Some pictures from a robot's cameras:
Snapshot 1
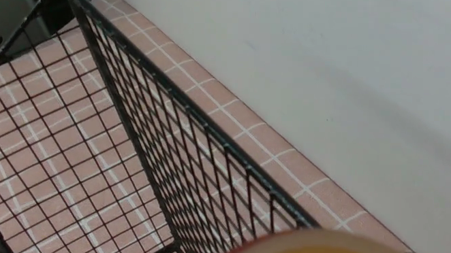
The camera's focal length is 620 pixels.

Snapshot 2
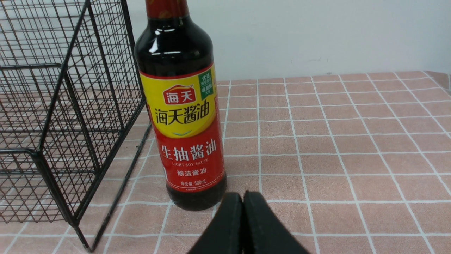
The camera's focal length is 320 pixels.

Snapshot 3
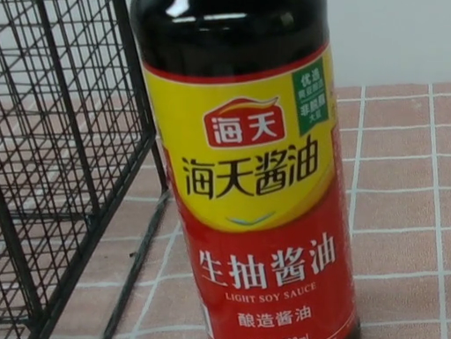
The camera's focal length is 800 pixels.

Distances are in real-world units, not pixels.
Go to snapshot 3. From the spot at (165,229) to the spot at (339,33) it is 22.0 centimeters.
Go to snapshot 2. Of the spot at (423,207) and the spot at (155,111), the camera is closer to the spot at (155,111).
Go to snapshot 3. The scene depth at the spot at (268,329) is 28.8 centimeters.
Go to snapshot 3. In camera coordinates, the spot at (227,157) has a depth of 24.8 centimeters.
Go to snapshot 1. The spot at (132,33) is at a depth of 71.7 centimeters.
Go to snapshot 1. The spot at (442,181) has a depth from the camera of 34.3 centimeters.
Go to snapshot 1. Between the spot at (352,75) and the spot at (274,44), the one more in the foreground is the spot at (352,75).
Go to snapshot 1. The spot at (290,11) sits 40.1 centimeters from the camera.
